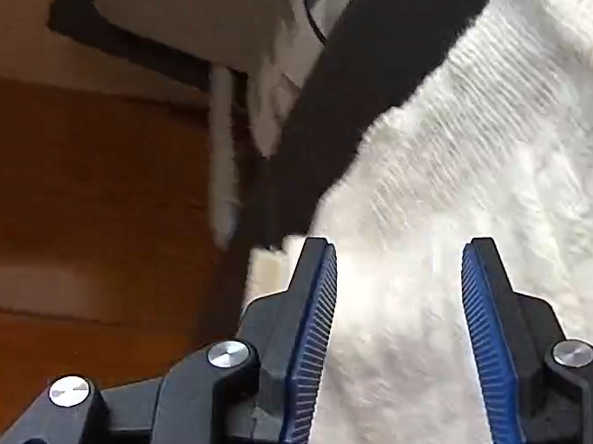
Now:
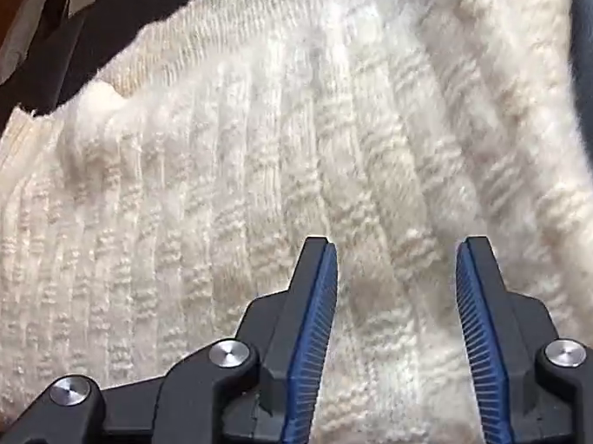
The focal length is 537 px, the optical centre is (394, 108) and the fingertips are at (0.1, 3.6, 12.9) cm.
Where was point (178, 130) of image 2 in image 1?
[409, 328]
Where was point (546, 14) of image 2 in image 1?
out of view
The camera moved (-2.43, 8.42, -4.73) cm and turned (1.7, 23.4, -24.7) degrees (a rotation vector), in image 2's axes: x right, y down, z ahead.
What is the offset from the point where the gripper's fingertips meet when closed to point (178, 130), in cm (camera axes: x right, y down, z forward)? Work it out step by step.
Match in image 1: (409, 328)
Lens distortion: too large to triangulate
Depth ~ 24.0 cm
Right of the camera ~ -10.3 cm
Down from the camera ~ 1.0 cm
Offset = (right, down, depth) - fingertips = (-10.3, 1.0, 24.0) - (0.1, 3.6, 12.9) = (-10.4, -2.6, 11.1) cm
If I closed now, would that point be between the fingertips? no
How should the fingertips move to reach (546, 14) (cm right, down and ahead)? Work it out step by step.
Match in image 1: out of view, so can't triangulate
Depth ~ 18.9 cm
Right of the camera ~ 5.6 cm
Down from the camera ~ -3.5 cm
Offset = (right, down, depth) - fingertips = (5.6, -3.5, 18.9) - (0.1, 3.6, 12.9) = (5.5, -7.1, 6.0) cm
If I closed now, would that point be between the fingertips? no
